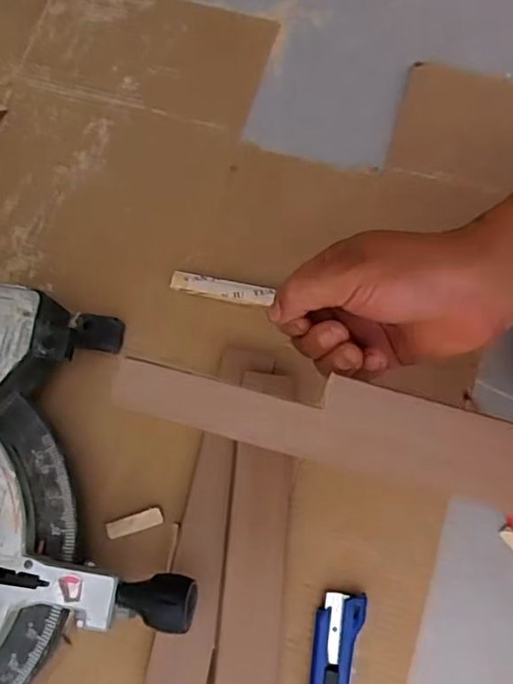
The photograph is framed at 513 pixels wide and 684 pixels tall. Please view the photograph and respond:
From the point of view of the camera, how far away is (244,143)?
0.612 meters

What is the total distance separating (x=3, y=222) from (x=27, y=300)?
15.2 centimetres

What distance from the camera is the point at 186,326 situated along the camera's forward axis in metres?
0.574

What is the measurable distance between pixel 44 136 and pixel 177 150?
0.141 meters

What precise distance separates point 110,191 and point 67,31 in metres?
0.192

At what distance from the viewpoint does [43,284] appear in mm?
583

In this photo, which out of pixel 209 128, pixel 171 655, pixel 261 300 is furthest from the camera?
pixel 209 128

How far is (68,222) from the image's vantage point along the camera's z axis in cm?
60.0

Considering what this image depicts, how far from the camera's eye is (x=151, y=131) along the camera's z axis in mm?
623

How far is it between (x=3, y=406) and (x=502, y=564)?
1.434ft

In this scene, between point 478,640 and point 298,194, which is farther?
point 298,194

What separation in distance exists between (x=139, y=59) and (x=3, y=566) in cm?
50.9

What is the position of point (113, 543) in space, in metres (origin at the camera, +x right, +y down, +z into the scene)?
(-0.123, 0.172, 0.514)

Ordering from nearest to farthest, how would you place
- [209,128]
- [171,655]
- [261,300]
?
[171,655]
[261,300]
[209,128]

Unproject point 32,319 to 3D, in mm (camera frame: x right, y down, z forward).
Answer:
(-183, -18, 490)

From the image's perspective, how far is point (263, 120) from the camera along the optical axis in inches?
24.22

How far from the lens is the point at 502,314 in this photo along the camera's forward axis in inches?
13.10

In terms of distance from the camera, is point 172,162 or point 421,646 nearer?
point 421,646

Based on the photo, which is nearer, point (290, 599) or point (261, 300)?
point (290, 599)

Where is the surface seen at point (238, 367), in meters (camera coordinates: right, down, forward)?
(-0.017, 0.023, 0.543)

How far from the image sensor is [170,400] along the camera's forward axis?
0.318m

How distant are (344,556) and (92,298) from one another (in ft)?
1.073

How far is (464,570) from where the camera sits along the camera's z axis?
1.688 ft
